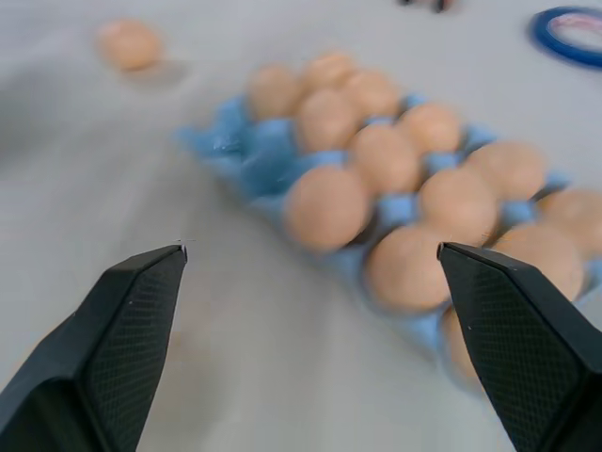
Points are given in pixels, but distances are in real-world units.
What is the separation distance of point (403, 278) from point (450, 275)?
0.224 feet

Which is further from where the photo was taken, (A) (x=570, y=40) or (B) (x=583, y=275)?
(A) (x=570, y=40)

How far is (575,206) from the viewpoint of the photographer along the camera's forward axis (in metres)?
0.197

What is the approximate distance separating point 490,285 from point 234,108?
208mm

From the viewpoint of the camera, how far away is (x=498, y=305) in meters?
0.074

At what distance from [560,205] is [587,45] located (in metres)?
0.294

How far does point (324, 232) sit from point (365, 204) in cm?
2.9

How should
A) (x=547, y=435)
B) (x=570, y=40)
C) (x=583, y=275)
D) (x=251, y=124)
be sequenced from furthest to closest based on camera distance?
(x=570, y=40) > (x=251, y=124) > (x=583, y=275) > (x=547, y=435)

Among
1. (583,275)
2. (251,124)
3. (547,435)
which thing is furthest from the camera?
(251,124)

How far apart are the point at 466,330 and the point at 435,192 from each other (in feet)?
0.380

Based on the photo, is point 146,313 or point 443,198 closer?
point 146,313

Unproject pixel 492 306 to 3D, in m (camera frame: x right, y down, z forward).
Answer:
(0.041, 0.017, 0.076)

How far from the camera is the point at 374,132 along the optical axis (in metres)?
0.212

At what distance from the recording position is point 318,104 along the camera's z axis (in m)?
0.229

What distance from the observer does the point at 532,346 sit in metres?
0.064

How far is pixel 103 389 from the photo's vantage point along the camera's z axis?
59mm

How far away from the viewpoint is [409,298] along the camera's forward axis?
167 millimetres

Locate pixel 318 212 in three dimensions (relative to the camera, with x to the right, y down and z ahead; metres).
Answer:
(0.011, -0.006, 0.182)

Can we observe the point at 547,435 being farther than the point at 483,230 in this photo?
No

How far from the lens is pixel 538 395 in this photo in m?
0.063

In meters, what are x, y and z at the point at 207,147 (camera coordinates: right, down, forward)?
(-0.059, -0.052, 0.247)

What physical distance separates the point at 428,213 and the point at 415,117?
67 mm

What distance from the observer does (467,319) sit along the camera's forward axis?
0.089 metres
